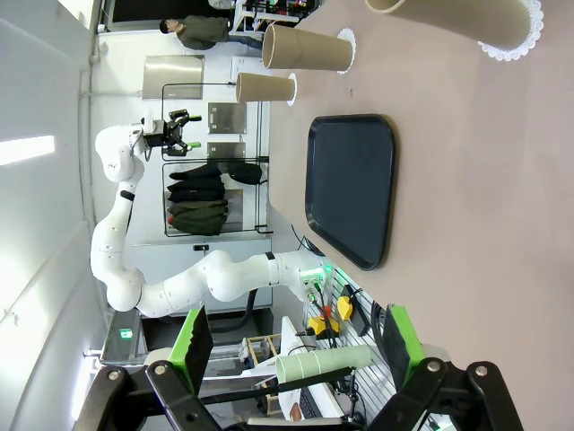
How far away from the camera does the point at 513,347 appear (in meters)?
0.269

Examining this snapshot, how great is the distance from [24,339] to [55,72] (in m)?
2.516

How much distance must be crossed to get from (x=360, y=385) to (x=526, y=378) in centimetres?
71.3

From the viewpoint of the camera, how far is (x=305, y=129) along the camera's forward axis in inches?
31.87

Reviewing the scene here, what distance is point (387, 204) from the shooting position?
48.1 cm

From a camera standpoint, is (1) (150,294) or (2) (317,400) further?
(2) (317,400)

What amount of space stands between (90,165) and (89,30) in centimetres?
184.2

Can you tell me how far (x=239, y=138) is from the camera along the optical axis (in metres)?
4.283

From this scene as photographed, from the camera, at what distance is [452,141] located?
35.1 cm

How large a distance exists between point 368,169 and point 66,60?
12.283 ft

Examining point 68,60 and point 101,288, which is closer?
point 68,60

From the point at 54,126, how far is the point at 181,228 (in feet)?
6.882

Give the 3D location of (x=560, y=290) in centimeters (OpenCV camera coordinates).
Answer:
(24.9, 5.7, 21.9)

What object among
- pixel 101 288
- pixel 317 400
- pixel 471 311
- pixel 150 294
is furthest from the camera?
pixel 101 288

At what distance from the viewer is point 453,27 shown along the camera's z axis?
0.216 metres

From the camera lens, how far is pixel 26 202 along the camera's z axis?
206.5 cm

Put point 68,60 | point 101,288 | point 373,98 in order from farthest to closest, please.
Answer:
point 101,288
point 68,60
point 373,98

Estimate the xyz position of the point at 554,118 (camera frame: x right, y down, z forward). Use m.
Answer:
(0.242, -0.100, 0.212)

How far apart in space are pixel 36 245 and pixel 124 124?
2162mm

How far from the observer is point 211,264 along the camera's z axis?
976 millimetres

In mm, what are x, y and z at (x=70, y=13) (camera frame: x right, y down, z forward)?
(-2396, -2346, 2403)

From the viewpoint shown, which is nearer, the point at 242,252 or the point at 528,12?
the point at 528,12

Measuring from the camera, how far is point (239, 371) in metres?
3.476
